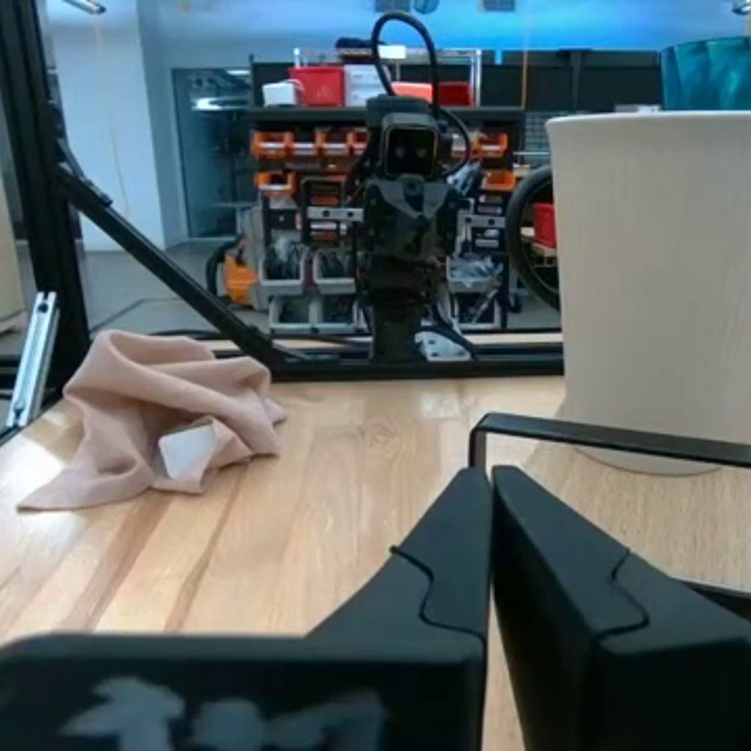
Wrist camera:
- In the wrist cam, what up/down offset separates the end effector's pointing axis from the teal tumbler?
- 8.5 cm up
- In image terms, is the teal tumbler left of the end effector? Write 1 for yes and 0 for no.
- 0
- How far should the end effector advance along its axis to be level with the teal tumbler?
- 31.7 cm
